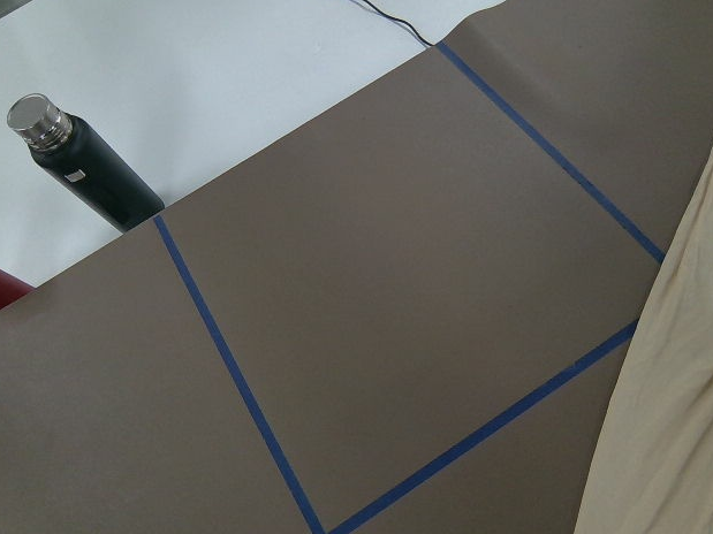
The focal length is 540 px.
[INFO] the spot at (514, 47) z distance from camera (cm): 64.0
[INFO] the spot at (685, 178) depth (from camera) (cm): 53.5
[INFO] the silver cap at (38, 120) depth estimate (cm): 55.8
